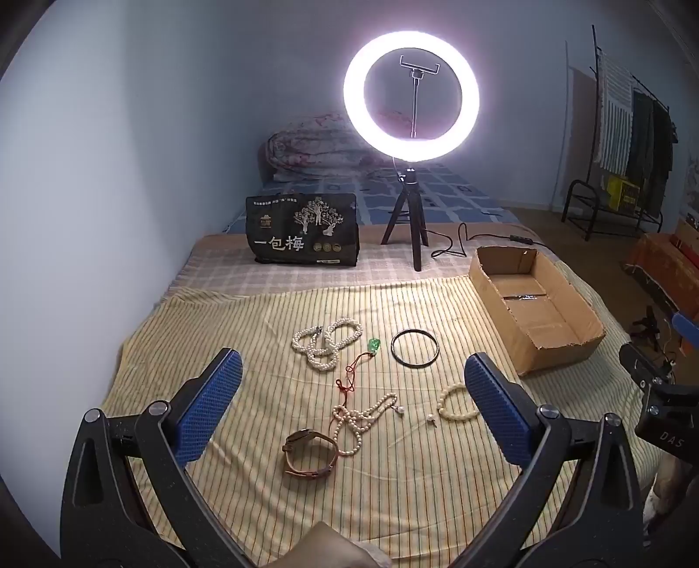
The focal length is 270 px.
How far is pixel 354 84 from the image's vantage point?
37.8 cm

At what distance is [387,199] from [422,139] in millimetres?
511

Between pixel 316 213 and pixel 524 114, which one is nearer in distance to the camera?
pixel 316 213

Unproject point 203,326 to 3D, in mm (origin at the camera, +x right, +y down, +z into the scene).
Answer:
(-252, 86, 407)

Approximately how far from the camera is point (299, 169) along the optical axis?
118.1 cm

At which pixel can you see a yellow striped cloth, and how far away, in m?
[270, 313], 0.440 m

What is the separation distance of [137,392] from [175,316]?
0.556 feet

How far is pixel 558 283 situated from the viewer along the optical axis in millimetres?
404

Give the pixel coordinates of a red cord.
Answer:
(375, 345)

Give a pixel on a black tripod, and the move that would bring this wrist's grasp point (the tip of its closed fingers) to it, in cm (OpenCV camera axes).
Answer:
[414,211], offset (13.1, -16.6, 39.7)

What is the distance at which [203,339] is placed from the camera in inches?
15.11

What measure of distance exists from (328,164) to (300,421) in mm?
1141

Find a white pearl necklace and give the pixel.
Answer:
(325, 343)

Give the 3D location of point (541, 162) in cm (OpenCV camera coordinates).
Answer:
(152.0, -90.5, 161.1)

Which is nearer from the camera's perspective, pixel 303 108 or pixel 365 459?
pixel 365 459

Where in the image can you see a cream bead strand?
[358,420]

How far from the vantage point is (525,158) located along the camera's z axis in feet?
5.28

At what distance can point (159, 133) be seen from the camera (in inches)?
16.72

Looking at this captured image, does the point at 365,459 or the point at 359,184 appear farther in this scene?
the point at 359,184

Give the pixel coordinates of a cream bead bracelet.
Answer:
(452,402)

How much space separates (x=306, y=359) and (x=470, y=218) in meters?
0.70

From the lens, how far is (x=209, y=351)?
363 millimetres

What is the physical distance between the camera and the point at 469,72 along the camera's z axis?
0.36m
